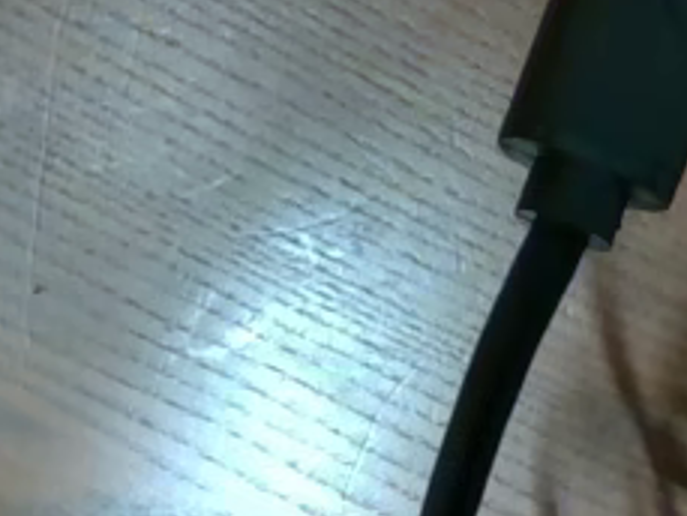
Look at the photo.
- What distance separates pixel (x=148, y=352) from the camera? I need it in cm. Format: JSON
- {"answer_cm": 22.8}
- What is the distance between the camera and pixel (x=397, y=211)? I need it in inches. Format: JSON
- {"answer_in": 8.0}
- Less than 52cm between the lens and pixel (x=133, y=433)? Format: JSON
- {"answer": true}
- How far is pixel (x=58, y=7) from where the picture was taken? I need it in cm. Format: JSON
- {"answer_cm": 19.2}
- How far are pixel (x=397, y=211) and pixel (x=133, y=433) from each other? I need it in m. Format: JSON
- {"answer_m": 0.089}
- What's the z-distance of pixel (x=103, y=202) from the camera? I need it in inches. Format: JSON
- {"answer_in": 8.3}
